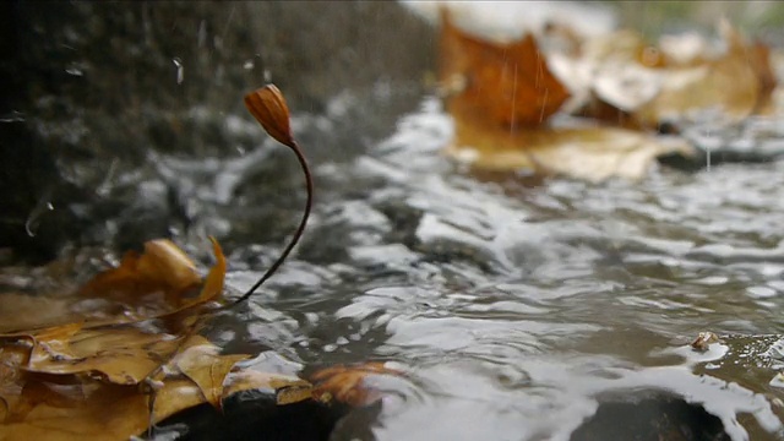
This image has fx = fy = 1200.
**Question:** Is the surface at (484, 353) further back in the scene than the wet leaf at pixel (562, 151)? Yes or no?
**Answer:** no

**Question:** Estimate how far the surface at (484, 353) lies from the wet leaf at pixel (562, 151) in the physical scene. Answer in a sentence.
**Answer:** The wet leaf at pixel (562, 151) and the surface at (484, 353) sit about 254 mm from each other.

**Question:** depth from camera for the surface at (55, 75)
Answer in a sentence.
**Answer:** The range from the camera to the surface at (55, 75) is 311 mm.

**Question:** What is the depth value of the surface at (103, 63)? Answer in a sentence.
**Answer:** From the viewpoint of this photo, the surface at (103, 63) is 327 mm away.

